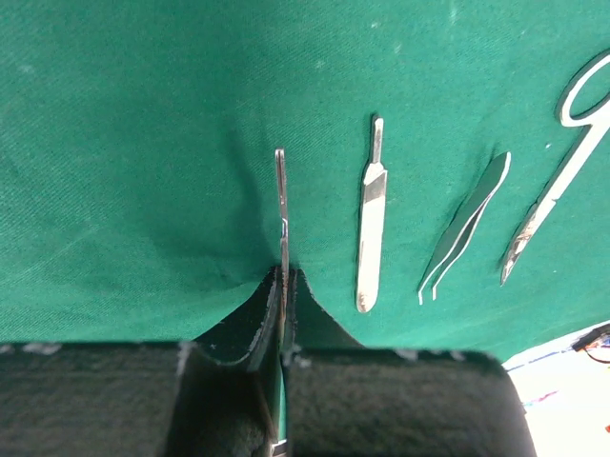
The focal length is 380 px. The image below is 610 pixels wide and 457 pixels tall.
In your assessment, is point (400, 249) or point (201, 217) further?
point (400, 249)

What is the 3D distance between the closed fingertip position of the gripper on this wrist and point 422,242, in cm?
6.1

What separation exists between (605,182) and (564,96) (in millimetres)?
82

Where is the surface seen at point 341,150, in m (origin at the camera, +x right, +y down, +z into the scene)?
(0.011, -0.024, 0.111)

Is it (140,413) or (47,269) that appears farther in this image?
(47,269)

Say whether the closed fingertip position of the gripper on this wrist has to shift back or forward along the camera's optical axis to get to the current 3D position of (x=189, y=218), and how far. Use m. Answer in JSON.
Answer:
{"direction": "back", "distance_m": 0.038}

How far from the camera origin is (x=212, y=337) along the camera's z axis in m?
0.080

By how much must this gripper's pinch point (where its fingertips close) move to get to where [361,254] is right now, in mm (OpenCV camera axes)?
(29, -8, 5)

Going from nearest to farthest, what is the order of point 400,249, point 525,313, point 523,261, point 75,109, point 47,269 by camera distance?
point 75,109, point 47,269, point 400,249, point 523,261, point 525,313

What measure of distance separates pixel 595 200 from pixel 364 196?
14.0cm

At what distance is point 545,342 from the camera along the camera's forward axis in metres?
0.418

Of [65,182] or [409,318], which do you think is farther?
[409,318]

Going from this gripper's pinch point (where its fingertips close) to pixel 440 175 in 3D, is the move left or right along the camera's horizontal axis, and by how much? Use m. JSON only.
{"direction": "right", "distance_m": 0.054}

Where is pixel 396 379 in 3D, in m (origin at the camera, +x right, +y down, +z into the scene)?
(0.008, 0.012, 0.031)

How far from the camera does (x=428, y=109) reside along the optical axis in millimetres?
109

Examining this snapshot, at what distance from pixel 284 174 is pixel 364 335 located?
0.146 meters

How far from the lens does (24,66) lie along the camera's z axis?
6.9 cm

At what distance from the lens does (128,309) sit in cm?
13.4

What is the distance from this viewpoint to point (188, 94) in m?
0.084

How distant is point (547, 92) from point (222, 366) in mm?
132

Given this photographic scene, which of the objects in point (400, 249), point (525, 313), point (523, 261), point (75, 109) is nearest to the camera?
point (75, 109)

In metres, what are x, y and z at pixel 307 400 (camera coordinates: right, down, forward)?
(0.000, 0.014, 0.030)

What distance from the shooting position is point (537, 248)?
0.209 m

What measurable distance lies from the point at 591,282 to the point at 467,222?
219 mm

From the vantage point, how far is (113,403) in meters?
0.030

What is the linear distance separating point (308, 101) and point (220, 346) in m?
0.062

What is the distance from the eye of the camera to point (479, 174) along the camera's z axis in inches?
5.56
